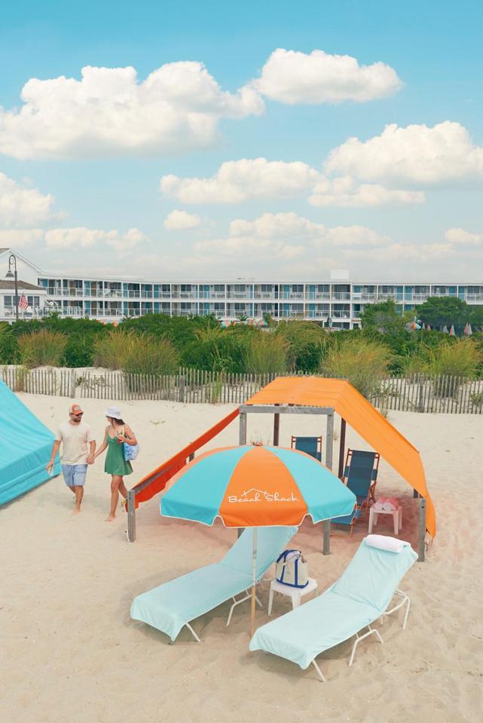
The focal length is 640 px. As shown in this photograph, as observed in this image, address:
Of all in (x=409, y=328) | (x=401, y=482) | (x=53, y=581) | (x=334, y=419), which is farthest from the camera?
(x=409, y=328)

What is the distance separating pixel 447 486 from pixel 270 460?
6.00 m

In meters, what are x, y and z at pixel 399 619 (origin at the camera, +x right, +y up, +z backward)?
(1.56, -2.54, -6.27)

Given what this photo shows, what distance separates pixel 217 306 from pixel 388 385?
58.1 meters

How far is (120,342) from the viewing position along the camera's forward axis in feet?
74.4

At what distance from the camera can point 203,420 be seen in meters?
16.5

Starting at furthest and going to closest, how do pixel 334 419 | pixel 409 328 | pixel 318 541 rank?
pixel 409 328, pixel 334 419, pixel 318 541

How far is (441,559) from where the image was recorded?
25.2 feet

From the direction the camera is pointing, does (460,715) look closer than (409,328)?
Yes

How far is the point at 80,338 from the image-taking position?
28.5 m

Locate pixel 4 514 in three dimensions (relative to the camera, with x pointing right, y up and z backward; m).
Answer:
(-3.45, -2.23, -9.27)

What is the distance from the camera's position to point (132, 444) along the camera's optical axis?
28.8ft

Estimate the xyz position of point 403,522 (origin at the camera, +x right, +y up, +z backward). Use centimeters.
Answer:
(229, -228, -902)

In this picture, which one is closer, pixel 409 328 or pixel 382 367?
pixel 382 367

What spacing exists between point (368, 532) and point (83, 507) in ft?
14.0

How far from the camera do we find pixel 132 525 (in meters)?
8.21

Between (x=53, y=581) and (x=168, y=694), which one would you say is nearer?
(x=168, y=694)

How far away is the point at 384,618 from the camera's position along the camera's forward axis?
630 cm

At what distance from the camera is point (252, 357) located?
2052cm

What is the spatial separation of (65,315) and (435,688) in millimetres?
63922

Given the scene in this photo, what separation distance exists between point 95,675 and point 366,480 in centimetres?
509

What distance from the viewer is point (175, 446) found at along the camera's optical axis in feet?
45.6

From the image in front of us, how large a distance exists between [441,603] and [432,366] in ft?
47.3
